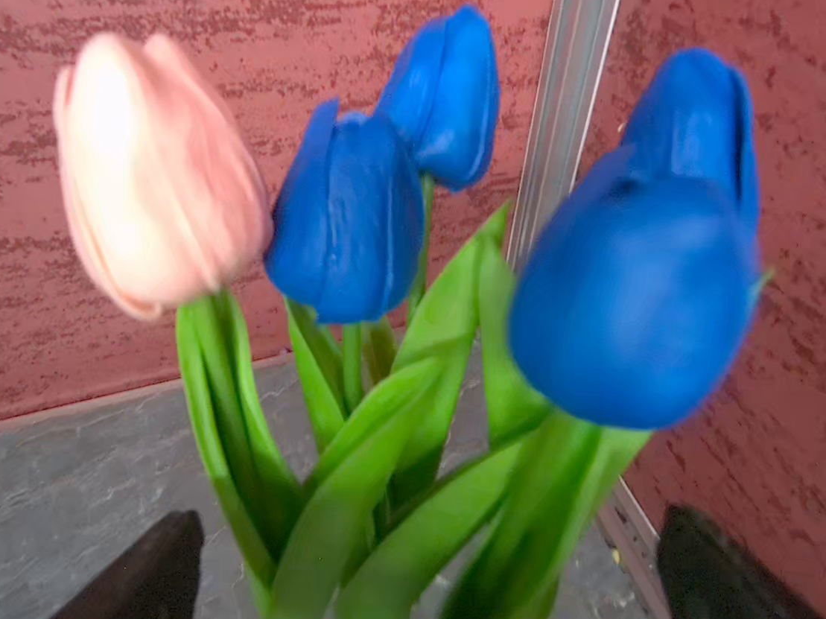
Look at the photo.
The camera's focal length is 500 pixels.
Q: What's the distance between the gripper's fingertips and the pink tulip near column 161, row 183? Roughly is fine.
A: The gap is 8 centimetres.
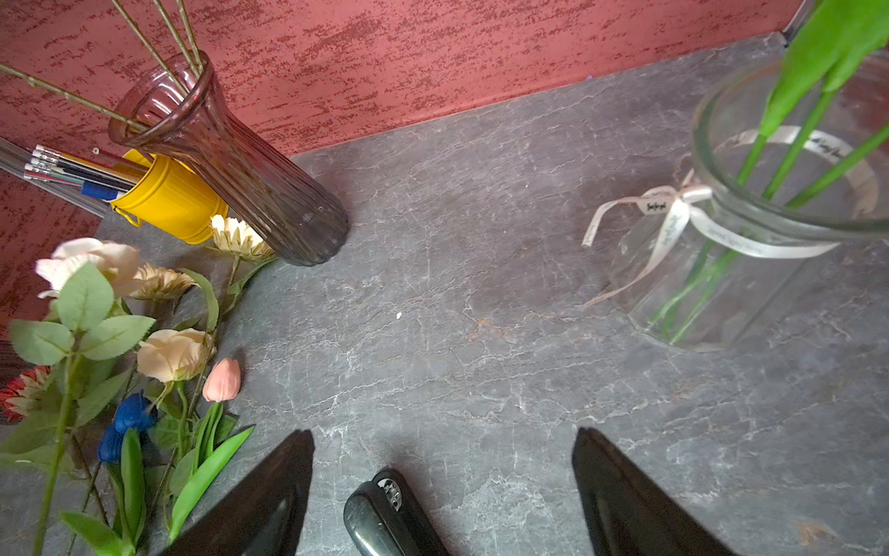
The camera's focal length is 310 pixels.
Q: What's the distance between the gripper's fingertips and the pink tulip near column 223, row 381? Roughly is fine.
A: The gap is 36 centimetres.
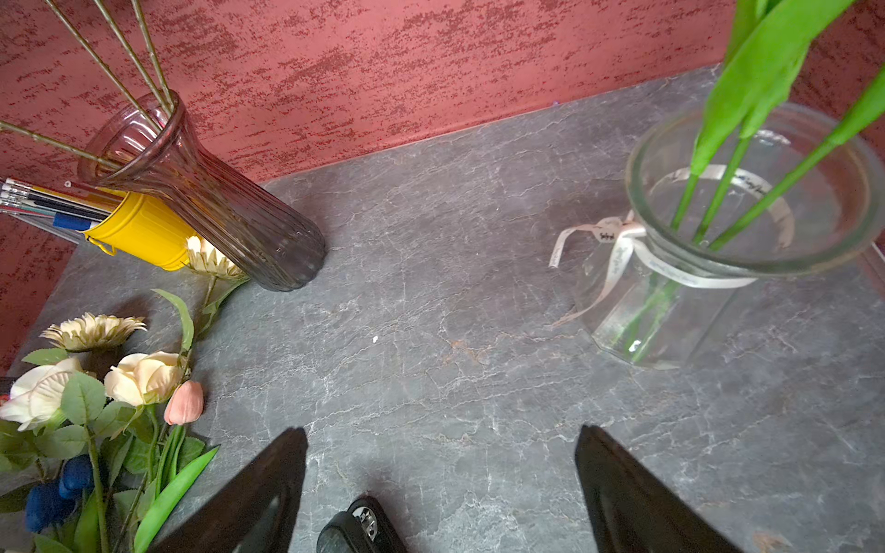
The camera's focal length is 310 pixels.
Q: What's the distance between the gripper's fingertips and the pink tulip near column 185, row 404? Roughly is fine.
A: The gap is 40 centimetres.
